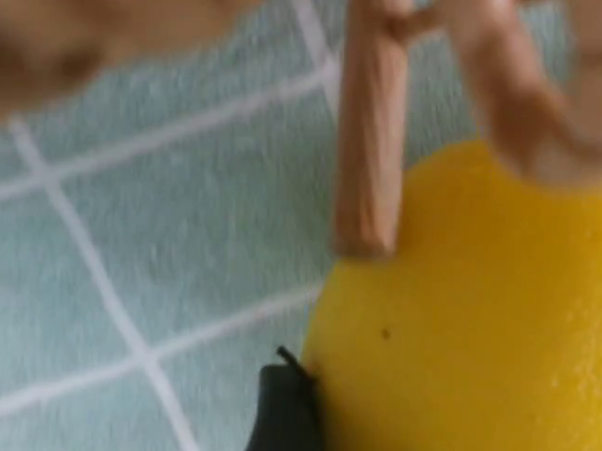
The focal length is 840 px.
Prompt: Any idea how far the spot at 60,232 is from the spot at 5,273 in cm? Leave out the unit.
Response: 1.3

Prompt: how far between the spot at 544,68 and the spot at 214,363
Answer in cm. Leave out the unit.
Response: 7.6

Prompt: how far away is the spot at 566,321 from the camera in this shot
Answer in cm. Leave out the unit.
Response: 9.7

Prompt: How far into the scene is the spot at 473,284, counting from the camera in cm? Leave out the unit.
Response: 10.1

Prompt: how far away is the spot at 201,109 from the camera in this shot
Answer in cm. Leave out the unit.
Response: 13.7

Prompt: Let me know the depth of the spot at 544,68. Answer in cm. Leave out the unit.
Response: 14.0

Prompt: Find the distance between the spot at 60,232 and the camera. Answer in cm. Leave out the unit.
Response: 14.2

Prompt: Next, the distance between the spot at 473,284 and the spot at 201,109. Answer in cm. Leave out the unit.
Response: 5.8

